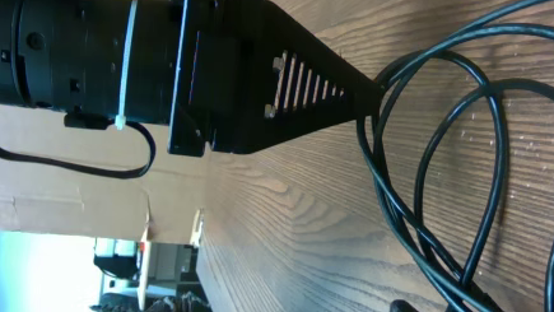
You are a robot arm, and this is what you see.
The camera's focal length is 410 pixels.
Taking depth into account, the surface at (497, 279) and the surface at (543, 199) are 44 millimetres apart.
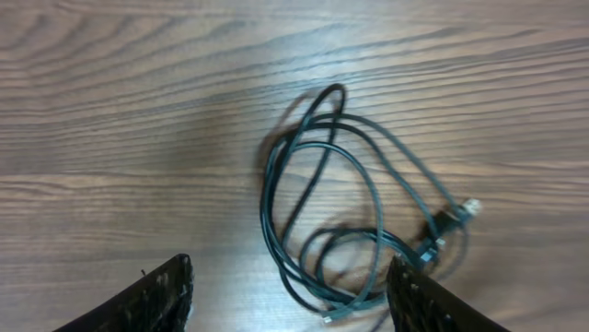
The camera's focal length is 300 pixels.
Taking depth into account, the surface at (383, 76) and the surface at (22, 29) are 283 millimetres apart.
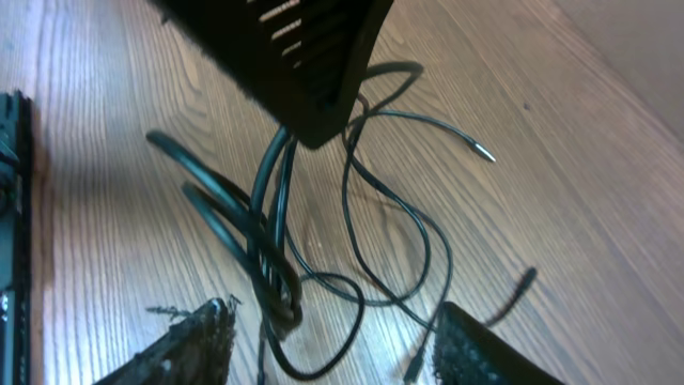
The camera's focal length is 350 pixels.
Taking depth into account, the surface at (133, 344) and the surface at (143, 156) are 207 millimetres apart.
